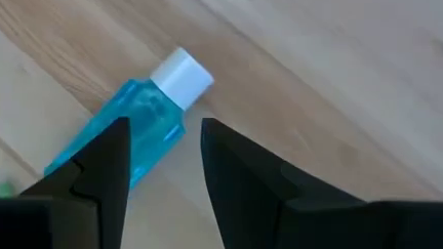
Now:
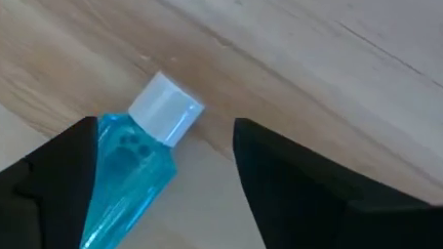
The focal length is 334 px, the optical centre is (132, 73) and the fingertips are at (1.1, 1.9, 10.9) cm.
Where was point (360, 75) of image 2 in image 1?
[349, 70]
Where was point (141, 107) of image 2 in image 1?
[161, 73]
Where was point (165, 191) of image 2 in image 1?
[176, 147]
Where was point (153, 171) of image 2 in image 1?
[167, 128]
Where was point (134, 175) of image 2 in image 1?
[151, 129]
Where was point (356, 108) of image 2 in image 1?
[344, 98]
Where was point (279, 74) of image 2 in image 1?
[279, 62]
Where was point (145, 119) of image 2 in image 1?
[164, 84]
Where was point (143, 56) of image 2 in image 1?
[165, 35]
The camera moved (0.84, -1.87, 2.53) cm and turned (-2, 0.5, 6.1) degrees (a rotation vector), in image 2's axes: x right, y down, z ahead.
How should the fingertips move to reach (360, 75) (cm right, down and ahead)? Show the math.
In image 1: (349, 70)
Lens distortion: small
Without the rotation = (349, 70) rotated by (2, -0.5, -6.1) degrees = (343, 36)
Shift in y = 36 - 75 = -39 px
Pixels from centre = 36 - 73 = -37 px
Depth = (focal length × move down - pixels from centre × move ahead) / shift = (334 × (-1.87) - (-37) × 2.53) / (-39) = (-624.58 - (-93.61)) / (-39) = -530.97 / (-39) = 13.6 cm
Right of the camera = (x - centre x) × depth / focal length = (360 - 132) × 13.6 / 334 = 9.3 cm
Down from the camera = (y - centre y) × depth / focal length = (75 - 73) × 13.6 / 334 = 0.1 cm
Offset = (right, down, depth) - fingertips = (9.3, 0.1, 13.6) - (1.1, 1.9, 10.9) = (8.2, -1.8, 2.7) cm
Would closing now pinch that exact spot? no
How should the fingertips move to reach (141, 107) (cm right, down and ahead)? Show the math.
In image 1: (161, 73)
Lens distortion: small
Without the rotation = (161, 73) rotated by (2, -0.5, -6.1) degrees = (157, 58)
Shift in y = 58 - 107 = -49 px
Pixels from centre = 58 - 73 = -15 px
Depth = (focal length × move down - pixels from centre × move ahead) / shift = (334 × (-1.87) - (-15) × 2.53) / (-49) = (-624.58 - (-37.95)) / (-49) = -586.63 / (-49) = 12.0 cm
Right of the camera = (x - centre x) × depth / focal length = (141 - 132) × 12.0 / 334 = 0.3 cm
Down from the camera = (y - centre y) × depth / focal length = (107 - 73) × 12.0 / 334 = 1.2 cm
Offset = (right, down, depth) - fingertips = (0.3, 1.2, 12.0) - (1.1, 1.9, 10.9) = (-0.8, -0.7, 1.1) cm
Would closing now pinch that exact spot? maybe
